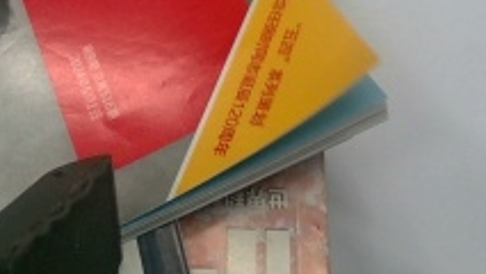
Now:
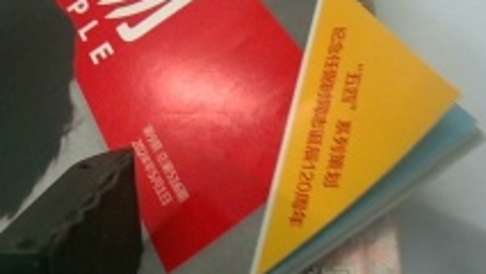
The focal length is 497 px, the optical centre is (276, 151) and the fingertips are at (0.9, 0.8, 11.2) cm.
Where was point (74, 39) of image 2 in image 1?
out of view
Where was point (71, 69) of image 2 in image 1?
out of view
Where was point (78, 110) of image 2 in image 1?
[16, 16]
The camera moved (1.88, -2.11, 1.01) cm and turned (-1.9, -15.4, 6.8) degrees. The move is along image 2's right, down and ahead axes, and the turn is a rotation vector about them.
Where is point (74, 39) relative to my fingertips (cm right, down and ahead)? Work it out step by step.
Match in image 1: out of view, so can't triangulate
Depth: about 13.4 cm
Right of the camera = (x - centre x) * depth / focal length = (74 - 276) * 13.4 / 497 = -5.4 cm
Down from the camera = (y - centre y) * depth / focal length = (39 - 151) * 13.4 / 497 = -3.0 cm
Offset = (right, down, depth) - fingertips = (-5.4, -3.0, 13.4) - (0.9, 0.8, 11.2) = (-6.3, -3.8, 2.2) cm
Between the fingers? no
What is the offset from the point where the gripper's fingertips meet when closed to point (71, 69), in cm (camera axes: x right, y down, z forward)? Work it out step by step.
Match in image 1: out of view, so can't triangulate
Depth: about 13.0 cm
Right of the camera = (x - centre x) * depth / focal length = (71 - 276) * 13.0 / 497 = -5.4 cm
Down from the camera = (y - centre y) * depth / focal length = (69 - 151) * 13.0 / 497 = -2.1 cm
Offset = (right, down, depth) - fingertips = (-5.4, -2.1, 13.0) - (0.9, 0.8, 11.2) = (-6.3, -2.9, 1.8) cm
Between the fingers? no
